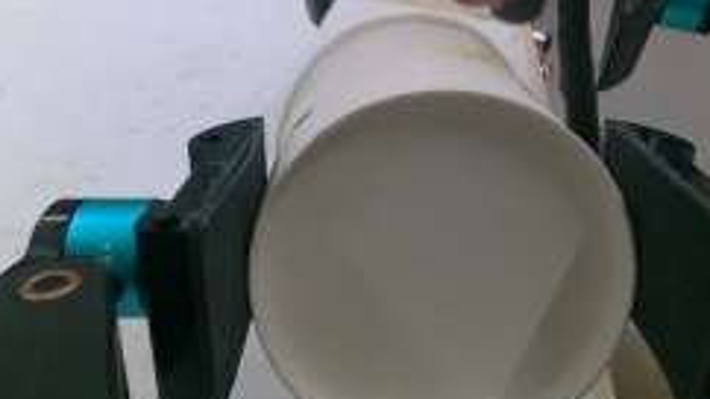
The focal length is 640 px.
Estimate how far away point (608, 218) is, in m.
0.08
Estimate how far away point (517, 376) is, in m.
0.09
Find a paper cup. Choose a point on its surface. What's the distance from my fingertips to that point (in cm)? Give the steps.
Where the fingertips would meet: at (434, 196), depth: about 11.2 cm
Paper cup: at (441, 253), depth: about 8.3 cm
Forward = object depth - fingertip depth = 8.3 - 11.2 = -2.9 cm
Right of the fingertips: about -0.2 cm
Down from the fingertips: about 0.6 cm
Straight-line distance = sqrt(forward^2 + right^2 + down^2) = sqrt((-2.9)^2 + (-0.2)^2 + 0.6^2) = 3.0 cm
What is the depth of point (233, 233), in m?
0.08
